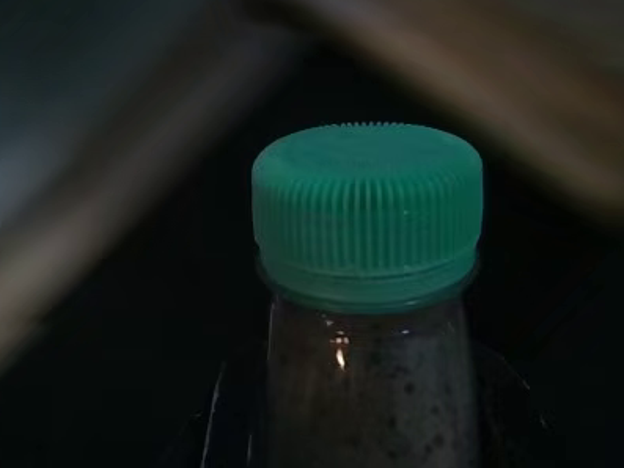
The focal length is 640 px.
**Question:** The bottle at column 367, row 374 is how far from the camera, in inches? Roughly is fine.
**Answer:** 3 inches

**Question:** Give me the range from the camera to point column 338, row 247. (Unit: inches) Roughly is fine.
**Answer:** 3 inches

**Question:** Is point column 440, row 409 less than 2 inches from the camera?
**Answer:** nope

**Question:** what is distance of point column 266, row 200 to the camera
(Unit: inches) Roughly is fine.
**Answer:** 3 inches

